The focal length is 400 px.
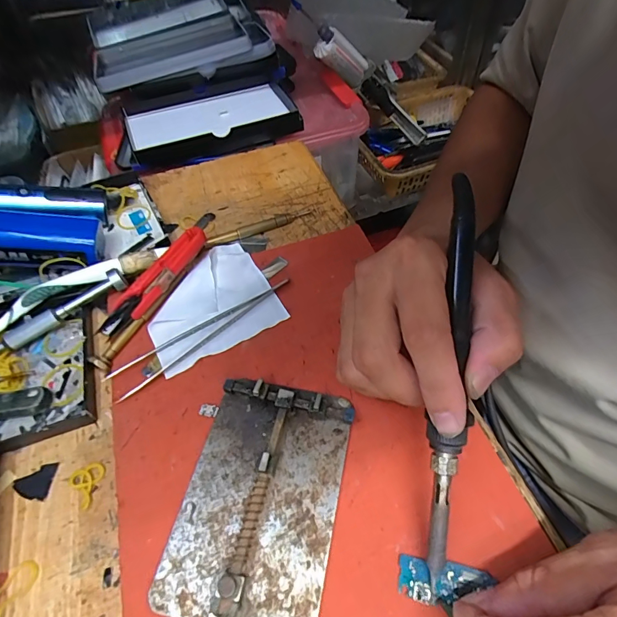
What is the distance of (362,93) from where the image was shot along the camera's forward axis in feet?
1.938

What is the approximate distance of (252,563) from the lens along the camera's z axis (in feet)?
0.675

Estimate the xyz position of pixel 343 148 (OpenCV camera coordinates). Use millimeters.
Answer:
(46, -208, 510)

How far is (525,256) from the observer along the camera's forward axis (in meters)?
0.314

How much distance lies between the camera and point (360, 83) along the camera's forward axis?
598mm

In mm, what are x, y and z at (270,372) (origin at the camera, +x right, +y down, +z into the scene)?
(-24, 41, 266)

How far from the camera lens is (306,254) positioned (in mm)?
319

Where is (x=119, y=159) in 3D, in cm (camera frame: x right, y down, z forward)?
(-20.3, -16.2, 43.8)

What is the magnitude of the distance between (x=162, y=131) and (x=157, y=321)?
27.8 centimetres

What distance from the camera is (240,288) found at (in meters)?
0.305

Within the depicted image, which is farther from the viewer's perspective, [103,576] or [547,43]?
[547,43]

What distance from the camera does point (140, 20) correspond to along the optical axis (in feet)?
1.634

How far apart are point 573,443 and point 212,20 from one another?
1.921 ft

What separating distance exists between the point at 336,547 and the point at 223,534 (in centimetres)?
5.7

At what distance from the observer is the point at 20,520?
0.231 meters

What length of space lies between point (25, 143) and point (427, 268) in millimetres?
645

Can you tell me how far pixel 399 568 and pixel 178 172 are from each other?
0.363m

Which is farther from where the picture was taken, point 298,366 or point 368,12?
point 368,12

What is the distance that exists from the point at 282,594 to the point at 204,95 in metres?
0.477

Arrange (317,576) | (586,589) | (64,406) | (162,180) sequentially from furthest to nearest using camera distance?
(162,180), (64,406), (317,576), (586,589)

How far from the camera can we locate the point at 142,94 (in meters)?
0.439

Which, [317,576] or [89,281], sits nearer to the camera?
[317,576]

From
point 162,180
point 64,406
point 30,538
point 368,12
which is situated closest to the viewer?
point 30,538
